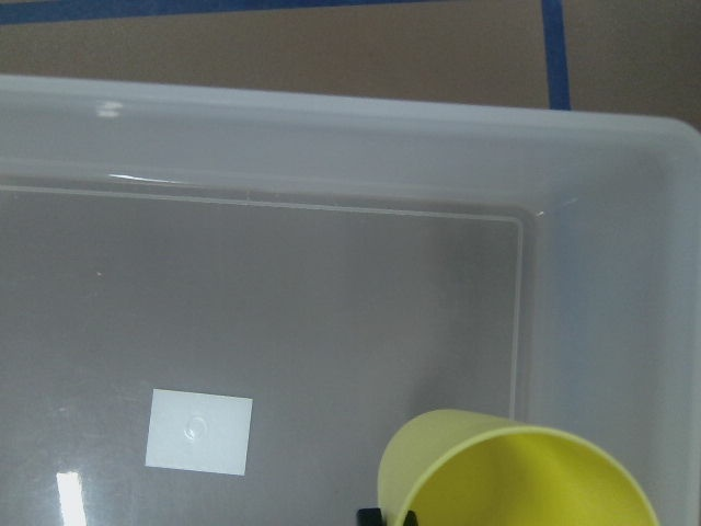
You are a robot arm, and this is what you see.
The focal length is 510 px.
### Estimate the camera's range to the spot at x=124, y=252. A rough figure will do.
approximately 0.23m

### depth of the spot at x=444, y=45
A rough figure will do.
approximately 0.24m

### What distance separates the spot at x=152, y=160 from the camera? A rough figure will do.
approximately 0.21m

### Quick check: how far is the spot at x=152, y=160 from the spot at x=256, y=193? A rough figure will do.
approximately 0.05m

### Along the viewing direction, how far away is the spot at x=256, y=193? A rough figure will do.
approximately 0.23m

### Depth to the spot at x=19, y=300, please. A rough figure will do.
approximately 0.23m

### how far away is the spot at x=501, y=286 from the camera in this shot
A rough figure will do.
approximately 0.24m

